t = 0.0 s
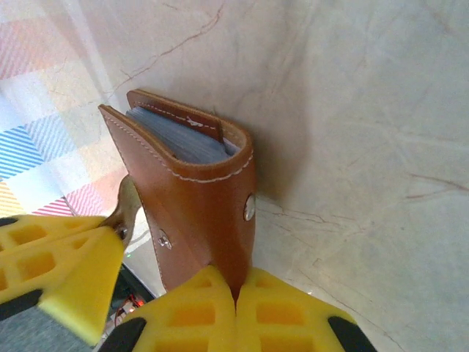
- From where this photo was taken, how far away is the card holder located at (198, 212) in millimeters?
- 72 mm
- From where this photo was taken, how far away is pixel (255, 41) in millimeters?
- 62 mm
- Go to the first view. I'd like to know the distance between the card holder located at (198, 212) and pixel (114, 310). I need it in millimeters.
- 426 mm
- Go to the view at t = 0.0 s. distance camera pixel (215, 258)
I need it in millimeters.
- 81 mm
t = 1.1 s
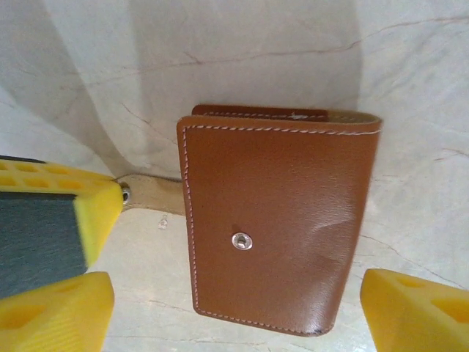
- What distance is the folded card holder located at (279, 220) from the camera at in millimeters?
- 115 mm
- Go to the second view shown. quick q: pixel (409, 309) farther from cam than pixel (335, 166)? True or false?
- false
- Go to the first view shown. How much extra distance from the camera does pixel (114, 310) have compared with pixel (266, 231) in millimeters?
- 324 mm
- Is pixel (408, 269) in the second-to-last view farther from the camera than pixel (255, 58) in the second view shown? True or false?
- false
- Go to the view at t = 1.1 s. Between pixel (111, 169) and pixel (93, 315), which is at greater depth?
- pixel (111, 169)
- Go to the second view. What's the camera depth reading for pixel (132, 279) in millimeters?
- 198 mm
